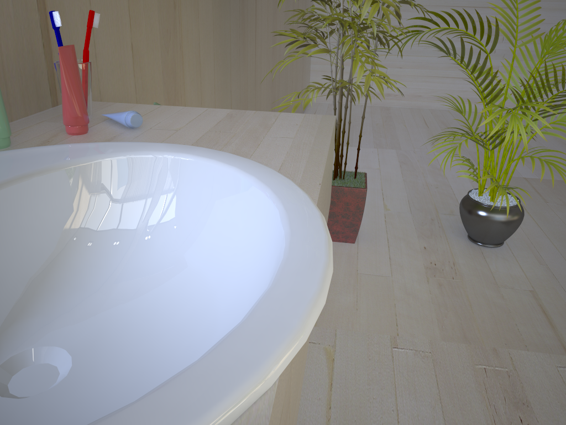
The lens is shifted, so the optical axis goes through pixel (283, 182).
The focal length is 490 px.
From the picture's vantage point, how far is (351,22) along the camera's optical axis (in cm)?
176

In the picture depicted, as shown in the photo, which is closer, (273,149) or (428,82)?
(273,149)

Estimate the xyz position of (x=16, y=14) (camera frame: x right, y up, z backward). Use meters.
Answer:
(-0.44, 0.28, -0.81)

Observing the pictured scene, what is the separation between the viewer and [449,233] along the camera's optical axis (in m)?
2.21

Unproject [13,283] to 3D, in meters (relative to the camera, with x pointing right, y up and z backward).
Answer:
(-0.30, -0.11, -0.54)

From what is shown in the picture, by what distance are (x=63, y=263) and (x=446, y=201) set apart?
7.49 ft

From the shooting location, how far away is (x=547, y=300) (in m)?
1.74

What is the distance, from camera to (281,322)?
0.31 meters

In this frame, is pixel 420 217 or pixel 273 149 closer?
pixel 273 149

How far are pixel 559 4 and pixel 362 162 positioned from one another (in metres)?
3.90

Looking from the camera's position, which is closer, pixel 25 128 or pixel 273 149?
pixel 273 149

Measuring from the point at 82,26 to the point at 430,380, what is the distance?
1244mm

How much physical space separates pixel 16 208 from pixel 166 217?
172 mm

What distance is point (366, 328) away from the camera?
5.13 ft

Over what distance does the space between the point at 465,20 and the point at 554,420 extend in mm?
1352

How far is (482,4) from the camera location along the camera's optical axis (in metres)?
5.55

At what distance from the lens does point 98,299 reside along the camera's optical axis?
0.58 metres

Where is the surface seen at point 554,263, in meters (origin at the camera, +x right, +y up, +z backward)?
(1.40, -0.41, -2.52)

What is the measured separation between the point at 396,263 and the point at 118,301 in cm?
153

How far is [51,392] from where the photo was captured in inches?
18.0

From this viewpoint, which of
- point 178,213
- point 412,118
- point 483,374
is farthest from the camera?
point 412,118

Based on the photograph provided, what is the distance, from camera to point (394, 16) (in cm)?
160

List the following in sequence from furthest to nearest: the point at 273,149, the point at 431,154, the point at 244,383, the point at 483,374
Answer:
1. the point at 431,154
2. the point at 483,374
3. the point at 273,149
4. the point at 244,383
